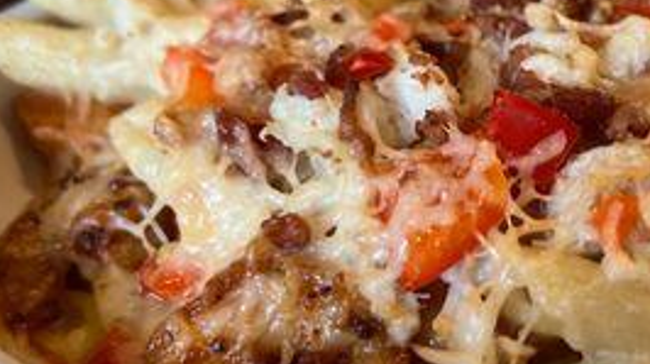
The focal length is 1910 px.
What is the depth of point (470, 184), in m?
0.27
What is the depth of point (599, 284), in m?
0.27
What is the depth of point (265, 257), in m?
0.28
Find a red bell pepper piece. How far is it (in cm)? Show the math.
Location: (529, 133)
Opposite edges: (494, 101), (563, 162)
Apparent size = √((563 - 494)² + (162 - 101)²) = 92 px
Physical size ≈ 1.3 cm
Depth = focal length · physical size / apparent size = 1910 · 1.3 / 92 = 27.0 cm
